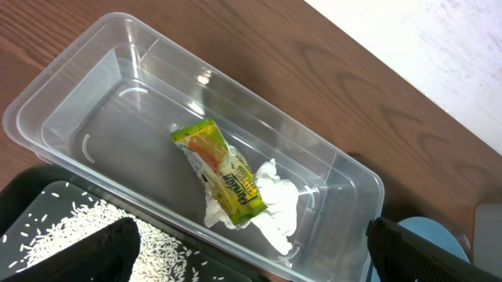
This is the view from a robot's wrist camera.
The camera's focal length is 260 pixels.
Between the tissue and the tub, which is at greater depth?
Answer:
the tissue
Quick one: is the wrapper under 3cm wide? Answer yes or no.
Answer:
no
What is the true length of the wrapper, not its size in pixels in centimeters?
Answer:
12.8cm
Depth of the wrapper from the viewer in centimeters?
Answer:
28.9cm
